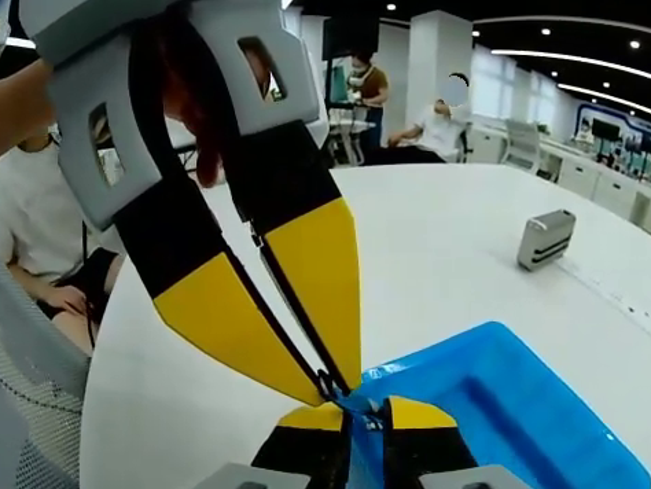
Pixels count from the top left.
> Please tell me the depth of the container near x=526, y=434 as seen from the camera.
12.8 cm.
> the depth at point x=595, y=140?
277.7 cm.
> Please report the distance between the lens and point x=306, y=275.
6.8 cm.
